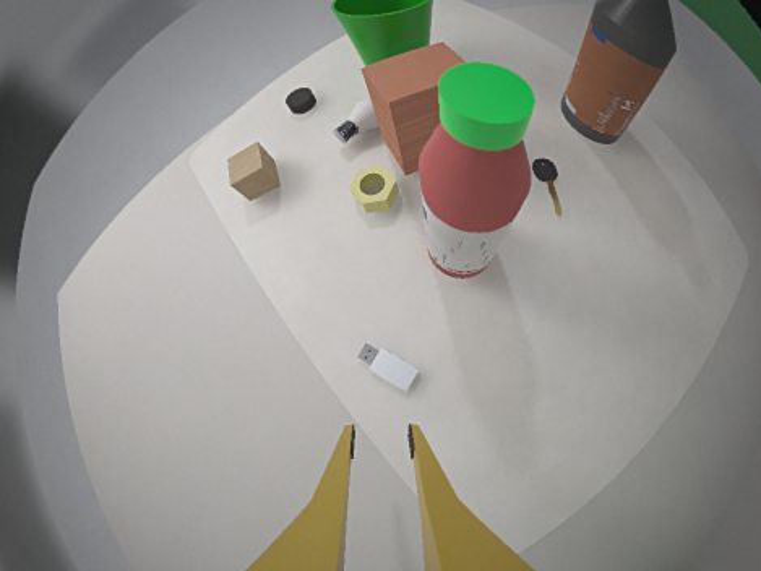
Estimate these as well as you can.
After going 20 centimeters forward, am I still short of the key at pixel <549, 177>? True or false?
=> false
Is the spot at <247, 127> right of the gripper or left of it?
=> left
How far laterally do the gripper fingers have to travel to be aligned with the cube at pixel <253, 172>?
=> left 10.5 centimeters
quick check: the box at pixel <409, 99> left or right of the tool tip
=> right
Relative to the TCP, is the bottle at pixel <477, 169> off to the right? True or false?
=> true
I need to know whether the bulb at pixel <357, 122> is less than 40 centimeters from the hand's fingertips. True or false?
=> true
